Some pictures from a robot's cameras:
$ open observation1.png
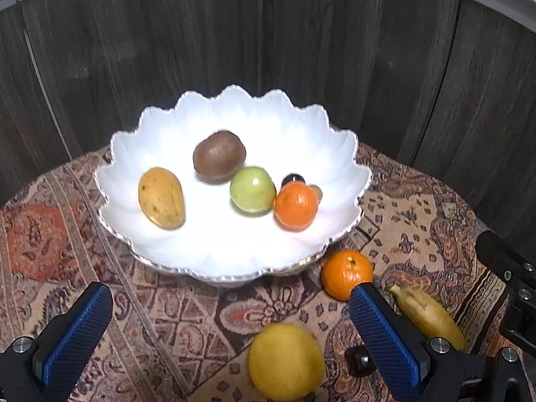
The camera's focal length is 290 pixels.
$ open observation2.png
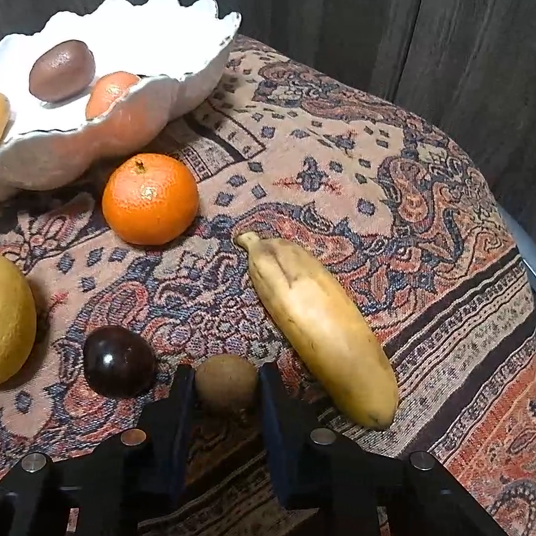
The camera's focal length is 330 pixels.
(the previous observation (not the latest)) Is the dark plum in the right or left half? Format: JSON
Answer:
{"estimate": "right"}
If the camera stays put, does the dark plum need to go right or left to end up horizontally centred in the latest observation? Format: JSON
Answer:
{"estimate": "right"}
